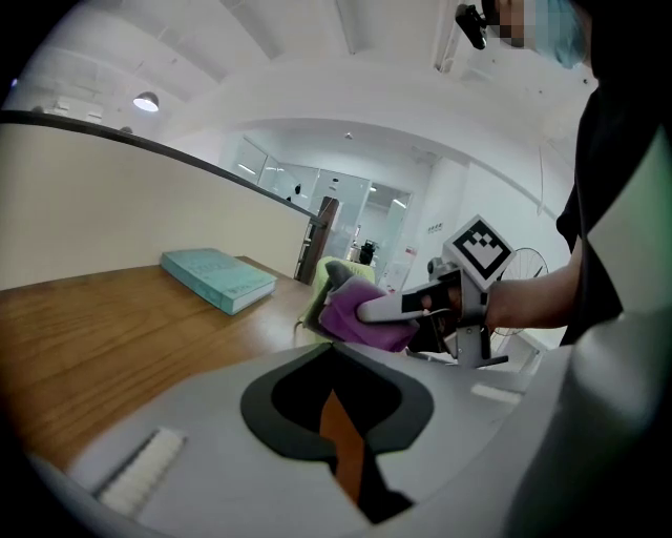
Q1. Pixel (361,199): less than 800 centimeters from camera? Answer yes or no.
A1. Yes.

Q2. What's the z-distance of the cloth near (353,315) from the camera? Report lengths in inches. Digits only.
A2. 7.5

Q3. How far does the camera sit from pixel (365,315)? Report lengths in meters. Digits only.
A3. 0.178

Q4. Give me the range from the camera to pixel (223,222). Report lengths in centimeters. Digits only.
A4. 43.2

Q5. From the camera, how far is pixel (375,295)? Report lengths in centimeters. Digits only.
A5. 19.7

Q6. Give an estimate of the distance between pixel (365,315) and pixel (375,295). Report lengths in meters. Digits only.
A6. 0.032

